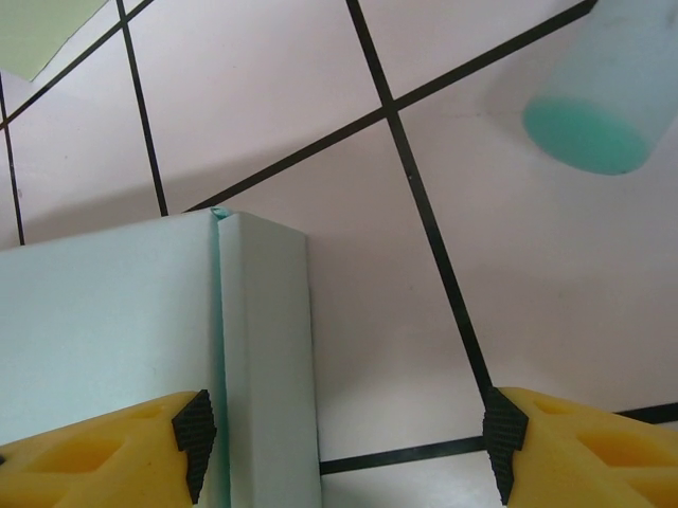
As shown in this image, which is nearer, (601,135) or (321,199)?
(601,135)

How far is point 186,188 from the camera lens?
16.5 centimetres

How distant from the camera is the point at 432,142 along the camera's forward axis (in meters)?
0.122

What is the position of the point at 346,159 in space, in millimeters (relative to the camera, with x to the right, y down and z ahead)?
(3, -32, 135)

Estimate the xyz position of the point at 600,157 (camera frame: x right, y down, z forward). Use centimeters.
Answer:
(5.2, -2.0, 8.3)

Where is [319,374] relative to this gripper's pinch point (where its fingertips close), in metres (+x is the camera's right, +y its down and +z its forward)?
(-0.008, 0.003, 0.042)

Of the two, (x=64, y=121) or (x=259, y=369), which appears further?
(x=64, y=121)

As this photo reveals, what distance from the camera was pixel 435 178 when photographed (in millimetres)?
121

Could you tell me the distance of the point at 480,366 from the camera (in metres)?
0.113

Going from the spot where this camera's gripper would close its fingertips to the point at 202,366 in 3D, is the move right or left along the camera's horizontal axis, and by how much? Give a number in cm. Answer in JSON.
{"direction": "left", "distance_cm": 3.6}

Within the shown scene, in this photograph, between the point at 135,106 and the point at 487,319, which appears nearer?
the point at 487,319

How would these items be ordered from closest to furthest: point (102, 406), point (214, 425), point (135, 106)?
point (214, 425), point (102, 406), point (135, 106)

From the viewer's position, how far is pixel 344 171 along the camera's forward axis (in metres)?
0.135

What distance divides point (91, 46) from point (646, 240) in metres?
0.236

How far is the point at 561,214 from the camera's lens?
0.349ft

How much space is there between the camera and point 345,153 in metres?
0.135

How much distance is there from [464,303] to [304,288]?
5.0cm

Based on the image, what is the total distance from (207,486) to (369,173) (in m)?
0.095

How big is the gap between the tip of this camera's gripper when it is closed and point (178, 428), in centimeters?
3.6

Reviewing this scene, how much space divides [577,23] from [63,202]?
0.219 metres

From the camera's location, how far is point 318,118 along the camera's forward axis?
14.0 cm

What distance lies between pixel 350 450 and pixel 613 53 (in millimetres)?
120

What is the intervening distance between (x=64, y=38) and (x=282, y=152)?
0.146 metres

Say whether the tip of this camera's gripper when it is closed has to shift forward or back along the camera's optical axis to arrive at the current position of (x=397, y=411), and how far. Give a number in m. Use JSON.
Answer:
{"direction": "forward", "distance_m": 0.029}

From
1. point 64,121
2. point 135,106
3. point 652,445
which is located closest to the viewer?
point 652,445

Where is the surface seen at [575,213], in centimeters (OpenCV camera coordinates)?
(6.0, -1.1, 10.5)

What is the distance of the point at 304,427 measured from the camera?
12.5 centimetres
